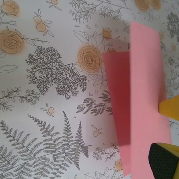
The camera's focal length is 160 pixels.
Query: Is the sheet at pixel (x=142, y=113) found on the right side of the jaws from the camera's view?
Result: Yes
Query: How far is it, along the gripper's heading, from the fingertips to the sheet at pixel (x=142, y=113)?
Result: 85 mm
